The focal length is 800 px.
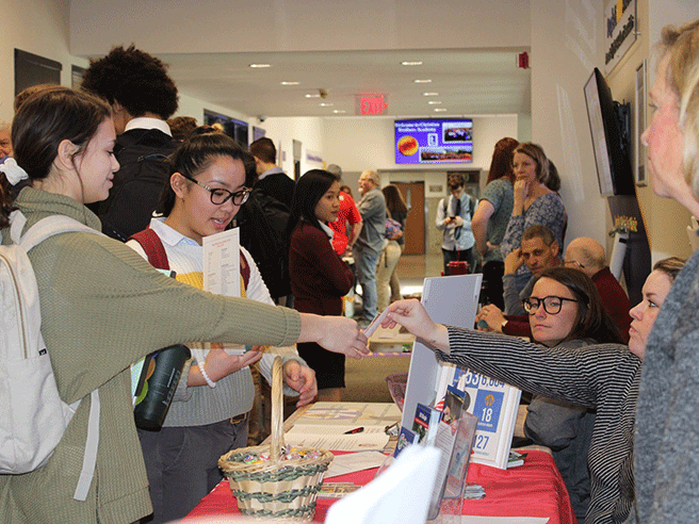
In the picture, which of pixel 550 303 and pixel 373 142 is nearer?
pixel 550 303

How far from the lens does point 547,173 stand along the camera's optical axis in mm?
5533

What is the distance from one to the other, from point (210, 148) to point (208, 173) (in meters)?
0.09

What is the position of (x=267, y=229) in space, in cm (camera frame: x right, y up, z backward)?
(-41, 16, -406)

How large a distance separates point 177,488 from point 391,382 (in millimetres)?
654

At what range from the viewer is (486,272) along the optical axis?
6086mm

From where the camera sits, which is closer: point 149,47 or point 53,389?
point 53,389

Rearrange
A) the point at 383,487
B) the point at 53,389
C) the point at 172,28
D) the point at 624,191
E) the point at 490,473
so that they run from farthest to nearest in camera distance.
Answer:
the point at 172,28, the point at 624,191, the point at 490,473, the point at 53,389, the point at 383,487

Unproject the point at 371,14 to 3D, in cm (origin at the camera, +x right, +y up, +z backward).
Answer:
(20, 223, -720)

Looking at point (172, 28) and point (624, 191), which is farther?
point (172, 28)

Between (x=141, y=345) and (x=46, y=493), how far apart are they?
12.9 inches

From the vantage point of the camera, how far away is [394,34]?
7190mm

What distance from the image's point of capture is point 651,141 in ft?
3.42

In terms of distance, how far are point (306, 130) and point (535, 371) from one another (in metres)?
16.3

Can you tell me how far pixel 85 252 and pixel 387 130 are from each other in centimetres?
1825

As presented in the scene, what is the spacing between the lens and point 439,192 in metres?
20.0

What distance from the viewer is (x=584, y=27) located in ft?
20.4

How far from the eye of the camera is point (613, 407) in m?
2.27

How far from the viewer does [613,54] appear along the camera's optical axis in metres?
4.99

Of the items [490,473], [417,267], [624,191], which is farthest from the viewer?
[417,267]

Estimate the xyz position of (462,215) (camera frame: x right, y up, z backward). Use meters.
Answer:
(1.58, 0.64, -11.11)

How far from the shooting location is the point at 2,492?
5.24 feet

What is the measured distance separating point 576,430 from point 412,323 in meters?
0.85
